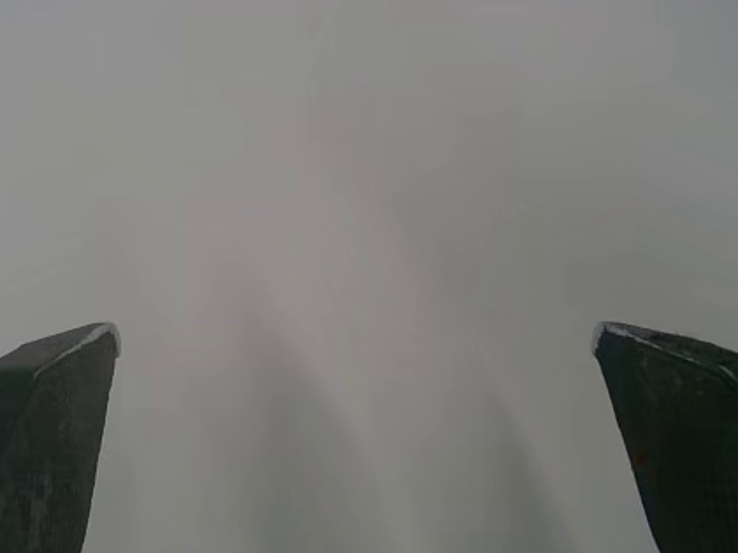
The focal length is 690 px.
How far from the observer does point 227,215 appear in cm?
17.6

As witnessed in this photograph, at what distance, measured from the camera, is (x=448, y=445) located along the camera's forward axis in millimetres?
146

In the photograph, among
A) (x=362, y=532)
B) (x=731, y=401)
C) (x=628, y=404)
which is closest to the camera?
(x=731, y=401)

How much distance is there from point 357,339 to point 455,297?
24mm

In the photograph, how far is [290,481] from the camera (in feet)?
0.488

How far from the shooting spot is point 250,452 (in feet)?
0.499

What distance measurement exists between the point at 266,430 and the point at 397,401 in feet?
0.099

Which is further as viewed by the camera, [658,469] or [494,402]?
[494,402]

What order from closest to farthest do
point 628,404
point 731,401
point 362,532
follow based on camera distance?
point 731,401, point 628,404, point 362,532

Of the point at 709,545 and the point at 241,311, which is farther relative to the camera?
the point at 241,311

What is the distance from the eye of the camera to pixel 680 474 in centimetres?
8.2

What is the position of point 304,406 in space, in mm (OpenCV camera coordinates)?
(-15, 29, 154)

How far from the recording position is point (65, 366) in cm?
7.7

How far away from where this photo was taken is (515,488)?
5.51 inches

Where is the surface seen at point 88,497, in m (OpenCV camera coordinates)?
(-0.036, 0.028, 0.085)

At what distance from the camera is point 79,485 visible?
0.080 m

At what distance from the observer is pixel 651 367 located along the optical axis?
0.089 meters

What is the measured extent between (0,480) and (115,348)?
0.132 ft

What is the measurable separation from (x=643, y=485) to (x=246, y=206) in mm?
117

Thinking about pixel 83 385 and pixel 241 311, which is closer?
pixel 83 385

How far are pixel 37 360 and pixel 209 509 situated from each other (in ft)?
0.281

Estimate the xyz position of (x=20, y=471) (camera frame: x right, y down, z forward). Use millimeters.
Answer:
(-33, 19, 62)

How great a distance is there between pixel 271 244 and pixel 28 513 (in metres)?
0.111
